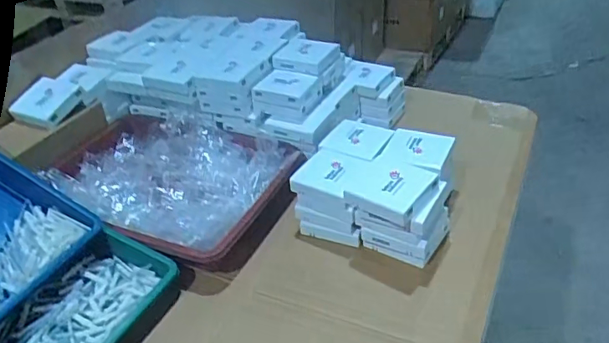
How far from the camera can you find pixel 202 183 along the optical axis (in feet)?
2.550

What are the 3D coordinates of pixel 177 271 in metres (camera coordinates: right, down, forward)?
(-0.155, 0.122, 0.647)

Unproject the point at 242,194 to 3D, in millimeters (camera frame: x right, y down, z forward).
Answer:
(-87, 32, 740)

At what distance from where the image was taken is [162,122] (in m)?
0.895

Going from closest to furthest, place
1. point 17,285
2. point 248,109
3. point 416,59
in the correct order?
point 17,285, point 248,109, point 416,59

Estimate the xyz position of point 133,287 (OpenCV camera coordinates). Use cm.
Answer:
(-20.6, 13.9, 63.8)

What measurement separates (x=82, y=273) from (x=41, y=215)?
0.093 meters

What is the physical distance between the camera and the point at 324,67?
2.723 feet

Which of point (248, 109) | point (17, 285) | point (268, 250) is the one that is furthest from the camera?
point (248, 109)

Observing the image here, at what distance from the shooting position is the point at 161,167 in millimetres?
813

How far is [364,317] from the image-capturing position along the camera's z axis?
60.4cm

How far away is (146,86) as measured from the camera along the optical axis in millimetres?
847

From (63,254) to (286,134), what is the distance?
340 millimetres

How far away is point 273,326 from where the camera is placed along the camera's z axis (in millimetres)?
598

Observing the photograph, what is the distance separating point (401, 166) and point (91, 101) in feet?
1.652

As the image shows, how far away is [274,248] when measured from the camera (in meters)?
0.692

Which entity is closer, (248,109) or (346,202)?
(346,202)

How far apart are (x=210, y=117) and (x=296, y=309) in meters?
0.355

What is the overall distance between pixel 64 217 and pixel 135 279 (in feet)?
0.403

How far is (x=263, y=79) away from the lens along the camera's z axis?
0.829 m

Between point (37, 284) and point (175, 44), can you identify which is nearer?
point (37, 284)

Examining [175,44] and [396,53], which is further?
[396,53]

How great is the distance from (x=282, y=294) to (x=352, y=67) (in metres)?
0.425
